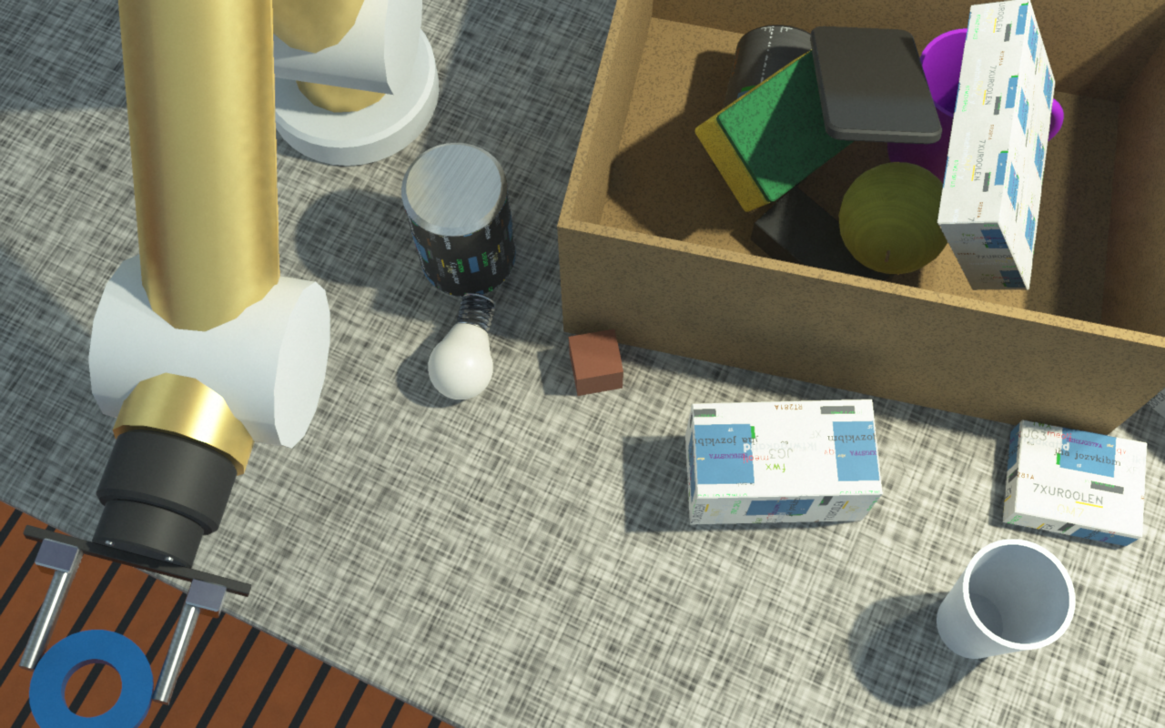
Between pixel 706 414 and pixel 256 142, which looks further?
pixel 706 414

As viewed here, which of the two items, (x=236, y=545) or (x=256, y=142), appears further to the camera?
(x=236, y=545)

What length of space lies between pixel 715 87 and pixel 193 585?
569mm

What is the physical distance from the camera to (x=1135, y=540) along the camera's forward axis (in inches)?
34.35

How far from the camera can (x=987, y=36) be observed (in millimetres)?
816

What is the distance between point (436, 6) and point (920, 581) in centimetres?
60.7

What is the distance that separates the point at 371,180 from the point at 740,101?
12.17 inches

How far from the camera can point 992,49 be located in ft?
2.660

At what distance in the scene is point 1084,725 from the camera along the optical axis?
845 millimetres

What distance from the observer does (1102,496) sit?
873mm

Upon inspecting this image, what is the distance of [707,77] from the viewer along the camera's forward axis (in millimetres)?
1033

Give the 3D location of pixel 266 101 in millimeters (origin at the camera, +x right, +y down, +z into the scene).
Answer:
(-180, -149, 716)

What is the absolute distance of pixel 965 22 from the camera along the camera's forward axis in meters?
0.974

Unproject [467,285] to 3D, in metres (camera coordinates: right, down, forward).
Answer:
(-0.086, -0.059, 0.941)

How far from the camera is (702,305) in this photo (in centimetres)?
85.5

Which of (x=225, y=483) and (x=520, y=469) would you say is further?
(x=520, y=469)

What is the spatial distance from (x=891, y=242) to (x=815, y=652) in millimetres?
289
